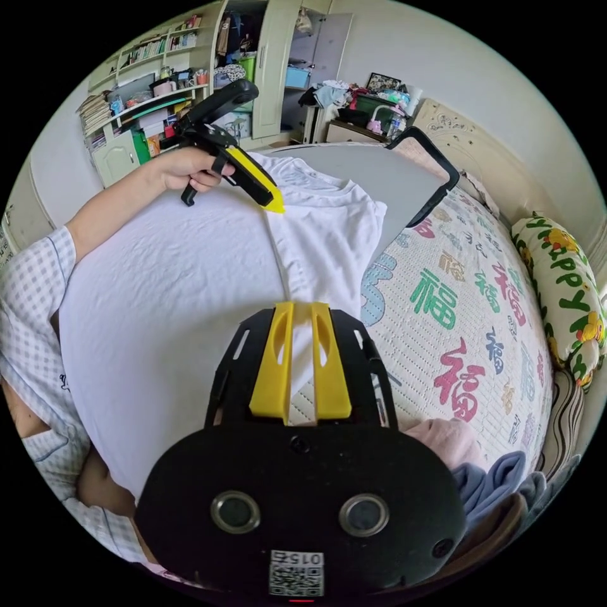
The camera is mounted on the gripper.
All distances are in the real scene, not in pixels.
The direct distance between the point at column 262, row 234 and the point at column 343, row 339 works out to 237 mm.
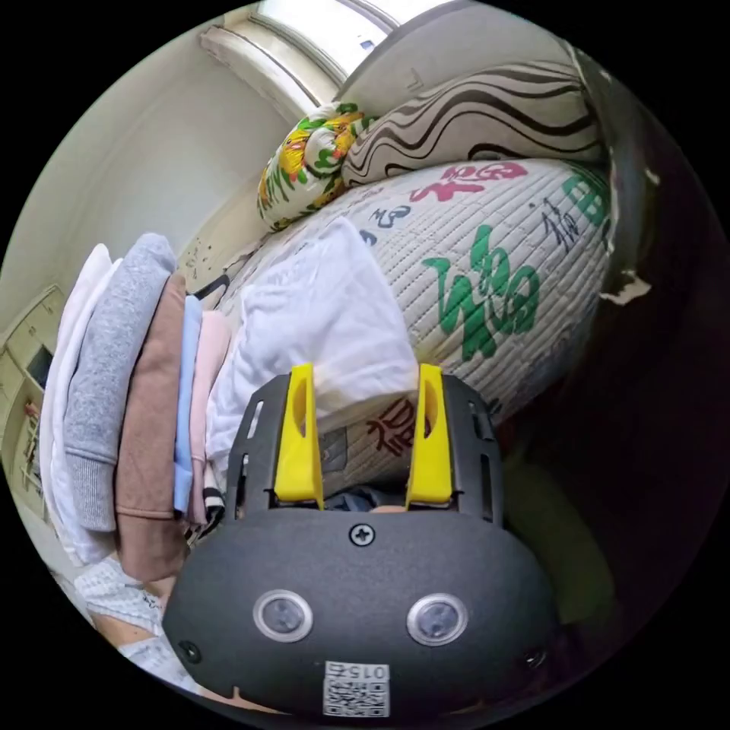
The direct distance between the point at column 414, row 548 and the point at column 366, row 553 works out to 11 mm.
